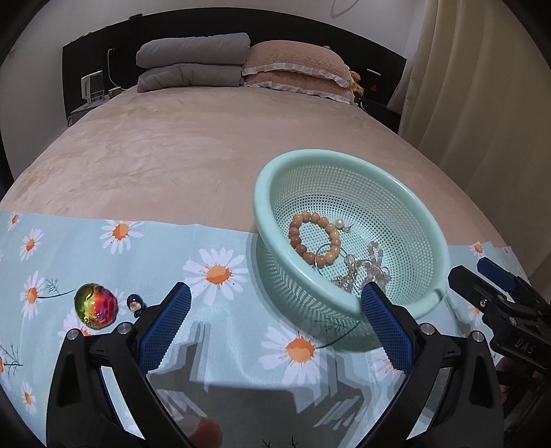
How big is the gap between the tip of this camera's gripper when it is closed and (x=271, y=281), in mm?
64

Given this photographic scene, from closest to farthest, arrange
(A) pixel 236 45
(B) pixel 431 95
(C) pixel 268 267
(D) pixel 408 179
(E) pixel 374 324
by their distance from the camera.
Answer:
(E) pixel 374 324
(C) pixel 268 267
(D) pixel 408 179
(A) pixel 236 45
(B) pixel 431 95

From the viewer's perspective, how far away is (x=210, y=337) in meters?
0.14

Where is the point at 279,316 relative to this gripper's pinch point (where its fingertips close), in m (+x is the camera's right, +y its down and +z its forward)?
(0.004, 0.044, 0.038)

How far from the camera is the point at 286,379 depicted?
13.1 centimetres

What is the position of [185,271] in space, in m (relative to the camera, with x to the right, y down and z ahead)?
(-0.082, 0.044, 0.180)

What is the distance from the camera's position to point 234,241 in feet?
0.70

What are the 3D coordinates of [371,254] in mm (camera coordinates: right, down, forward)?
(118, 37, 241)

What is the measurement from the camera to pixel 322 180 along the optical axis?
0.26 metres

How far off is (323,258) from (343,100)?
121.3 cm

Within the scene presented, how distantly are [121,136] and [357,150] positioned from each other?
58.8cm

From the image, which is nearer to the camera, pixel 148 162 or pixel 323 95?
pixel 148 162

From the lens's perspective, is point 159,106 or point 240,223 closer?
point 240,223

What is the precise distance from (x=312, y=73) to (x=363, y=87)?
2.252ft

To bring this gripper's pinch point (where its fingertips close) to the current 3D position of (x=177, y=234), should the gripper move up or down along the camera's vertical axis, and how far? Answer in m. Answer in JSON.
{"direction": "up", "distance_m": 0.024}

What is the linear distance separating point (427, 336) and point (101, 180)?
41.4 cm

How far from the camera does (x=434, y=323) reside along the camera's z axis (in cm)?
17.9

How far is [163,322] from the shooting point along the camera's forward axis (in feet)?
0.25

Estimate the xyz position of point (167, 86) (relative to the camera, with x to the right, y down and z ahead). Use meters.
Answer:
(-0.572, -0.736, 0.849)

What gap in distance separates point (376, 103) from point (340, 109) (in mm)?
685

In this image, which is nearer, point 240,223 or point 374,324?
point 374,324

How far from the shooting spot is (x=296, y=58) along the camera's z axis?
93.3 centimetres

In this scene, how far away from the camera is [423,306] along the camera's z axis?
11.5cm

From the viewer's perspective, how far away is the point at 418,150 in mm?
1209

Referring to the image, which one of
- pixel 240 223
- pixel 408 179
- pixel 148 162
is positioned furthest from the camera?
pixel 408 179

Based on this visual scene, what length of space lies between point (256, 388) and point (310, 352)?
54 millimetres

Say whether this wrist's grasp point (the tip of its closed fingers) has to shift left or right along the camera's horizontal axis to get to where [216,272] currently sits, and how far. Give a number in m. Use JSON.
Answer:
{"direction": "left", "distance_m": 0.053}
